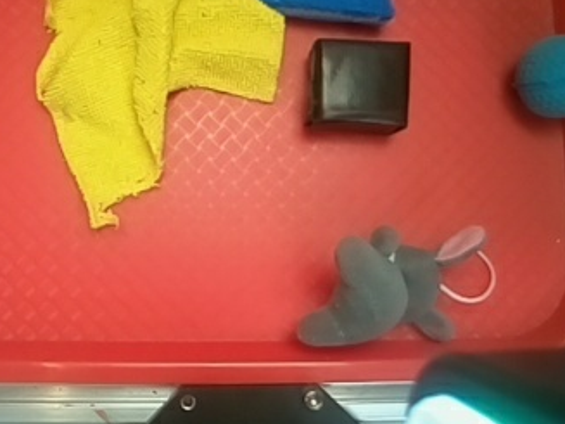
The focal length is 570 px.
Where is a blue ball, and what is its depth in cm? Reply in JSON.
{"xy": [562, 78], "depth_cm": 26.4}
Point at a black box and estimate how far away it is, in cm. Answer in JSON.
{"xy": [358, 85], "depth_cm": 27.3}
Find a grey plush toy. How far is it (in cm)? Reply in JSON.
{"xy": [380, 289], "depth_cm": 24.2}
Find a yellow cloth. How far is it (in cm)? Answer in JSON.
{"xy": [140, 56], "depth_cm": 27.2}
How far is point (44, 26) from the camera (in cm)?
29.8
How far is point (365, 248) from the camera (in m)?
0.239
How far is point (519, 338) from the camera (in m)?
0.292
